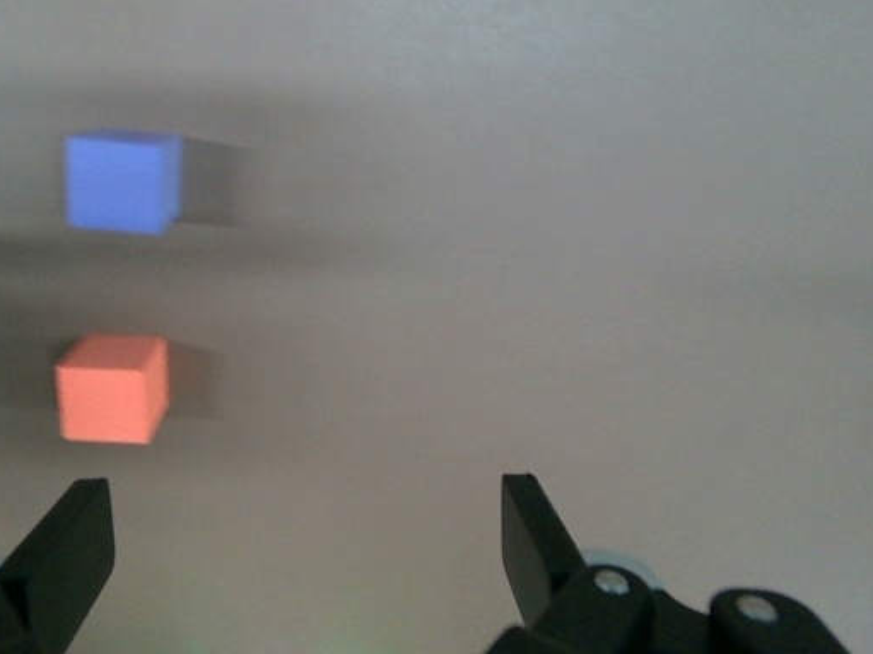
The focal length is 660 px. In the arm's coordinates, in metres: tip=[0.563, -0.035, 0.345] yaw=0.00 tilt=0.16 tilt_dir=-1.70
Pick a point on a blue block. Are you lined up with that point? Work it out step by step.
Blue block: at (120, 171)
Spot straight below the gripper: (340, 199)
Offset right in the picture: about -0.142 m
Offset up in the picture: about 0.034 m
Picture right, in the arm's axes = (cos(yaw), sin(yaw)) = (cos(0.00), sin(0.00)) = (1.000, 0.000)
Picture up, in the arm's axes = (-sin(yaw), cos(yaw)) = (0.000, 1.000)
Move = offset right * picture right + offset up * picture up = -0.142 * (1.000, 0.000) + 0.034 * (0.000, 1.000) = (-0.142, 0.034) m
Goal = tip + move = (0.563, -0.035) + (-0.142, 0.034) = (0.421, -0.001) m
Distance to move = sqrt((-0.142)^2 + 0.034^2) = 0.146 m
Lined up (within 0.02 m)? 0.146 >= 0.02, so no
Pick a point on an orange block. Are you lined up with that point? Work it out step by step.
Orange block: at (113, 376)
Spot straight below the gripper: (340, 199)
Offset right in the picture: about -0.165 m
Offset up in the picture: about -0.116 m
Picture right, in the arm's axes = (cos(yaw), sin(yaw)) = (cos(0.00), sin(0.00)) = (1.000, 0.000)
Picture up, in the arm's axes = (-sin(yaw), cos(yaw)) = (0.000, 1.000)
Move = offset right * picture right + offset up * picture up = -0.165 * (1.000, 0.000) + (-0.116) * (0.000, 1.000) = (-0.165, -0.116) m
Goal = tip + move = (0.563, -0.035) + (-0.165, -0.116) = (0.398, -0.151) m
Distance to move = sqrt((-0.165)^2 + (-0.116)^2) = 0.202 m
Lined up (within 0.02 m)? 0.202 >= 0.02, so no
